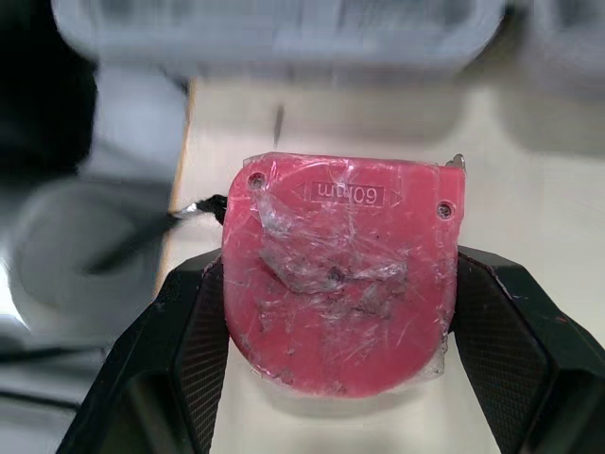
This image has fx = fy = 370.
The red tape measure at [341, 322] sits 82 mm from the camera.
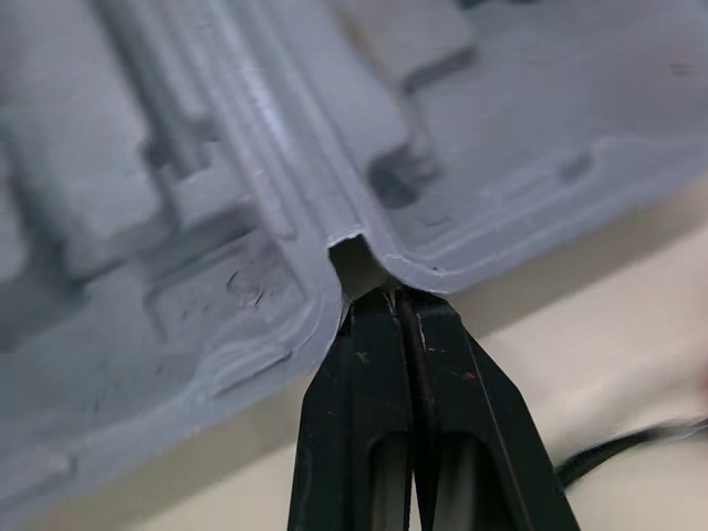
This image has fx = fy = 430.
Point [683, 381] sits 102 mm from the camera.
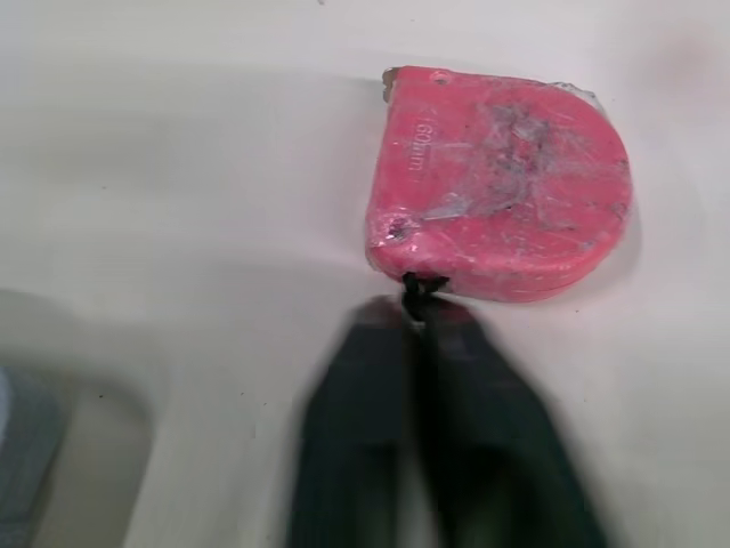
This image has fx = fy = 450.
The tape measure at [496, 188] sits 92 mm from the camera.
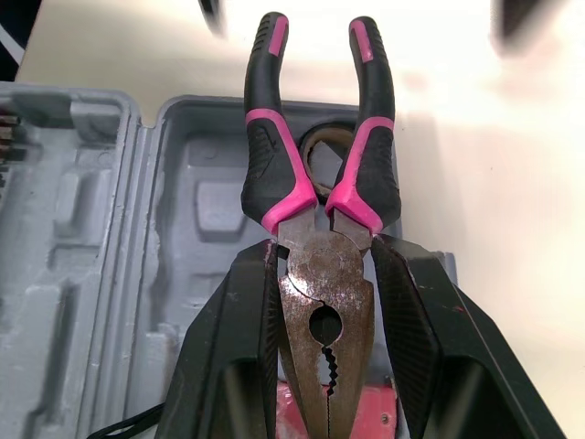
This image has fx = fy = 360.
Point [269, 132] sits 109 mm from the camera.
